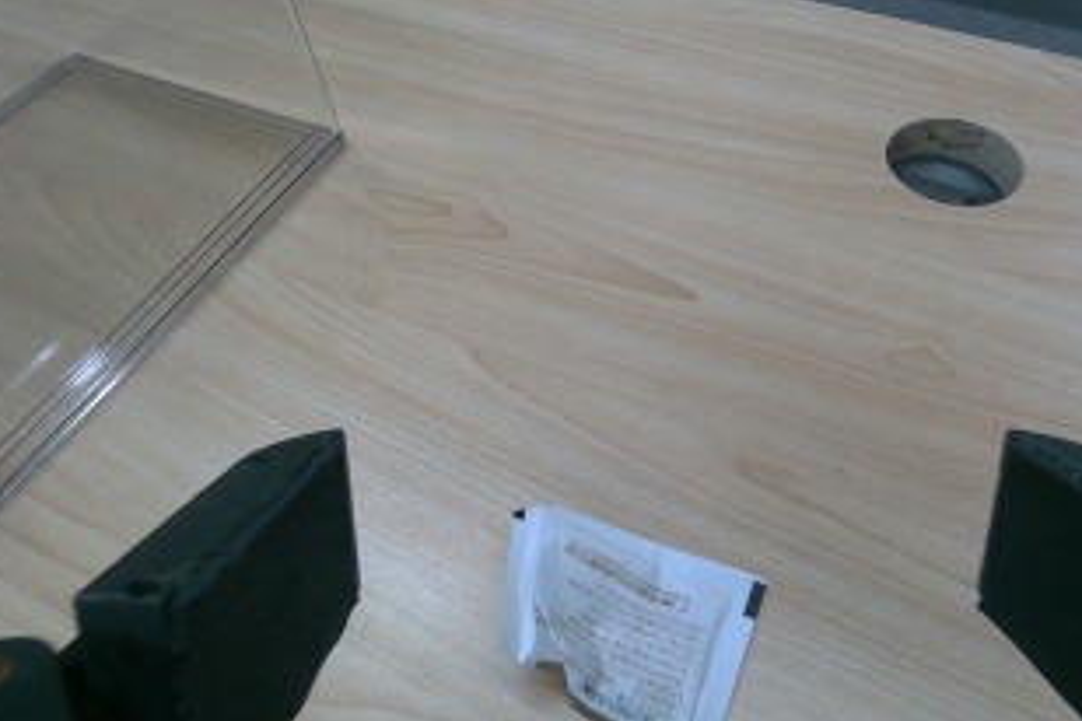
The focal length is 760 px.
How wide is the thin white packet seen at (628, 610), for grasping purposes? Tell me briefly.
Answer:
Somewhere near 0.059 m.
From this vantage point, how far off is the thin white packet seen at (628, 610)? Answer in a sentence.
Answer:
It's roughly 0.193 m from the lens.
